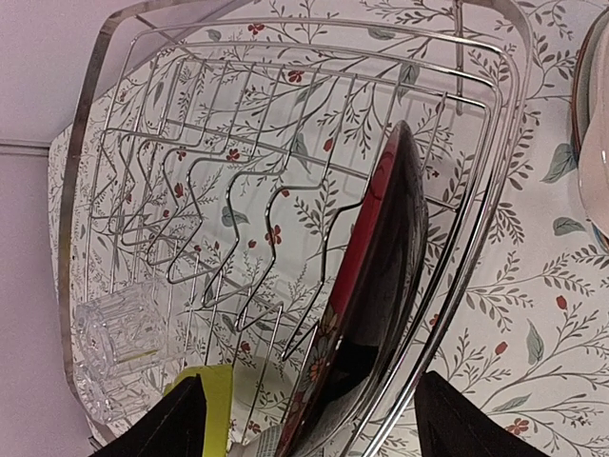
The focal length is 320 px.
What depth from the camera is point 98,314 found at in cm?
21.3

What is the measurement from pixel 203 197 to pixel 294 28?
0.578 ft

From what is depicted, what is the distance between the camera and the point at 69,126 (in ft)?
1.599

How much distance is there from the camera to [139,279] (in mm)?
364

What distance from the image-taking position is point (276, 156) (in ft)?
0.838

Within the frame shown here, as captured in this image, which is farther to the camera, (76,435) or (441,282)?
(76,435)

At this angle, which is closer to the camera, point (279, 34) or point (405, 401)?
point (405, 401)

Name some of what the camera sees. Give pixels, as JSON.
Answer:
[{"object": "glass", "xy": [114, 334]}, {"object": "yellow-green bowl", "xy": [208, 392]}, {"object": "red plate", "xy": [381, 285]}]

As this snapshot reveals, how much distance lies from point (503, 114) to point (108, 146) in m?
0.466

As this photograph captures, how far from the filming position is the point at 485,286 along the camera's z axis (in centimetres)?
18.4

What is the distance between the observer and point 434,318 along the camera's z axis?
20.1cm

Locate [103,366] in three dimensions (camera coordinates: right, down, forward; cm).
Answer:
(-16.7, 11.5, 21.4)

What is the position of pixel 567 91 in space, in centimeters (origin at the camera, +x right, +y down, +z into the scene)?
(16.7, -8.6, 14.8)

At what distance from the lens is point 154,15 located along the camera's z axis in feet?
0.953

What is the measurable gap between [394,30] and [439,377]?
0.731 feet

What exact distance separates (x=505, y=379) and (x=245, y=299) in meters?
0.218

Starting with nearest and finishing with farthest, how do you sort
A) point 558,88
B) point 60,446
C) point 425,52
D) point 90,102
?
1. point 558,88
2. point 425,52
3. point 90,102
4. point 60,446

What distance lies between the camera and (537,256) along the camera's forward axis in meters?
0.166
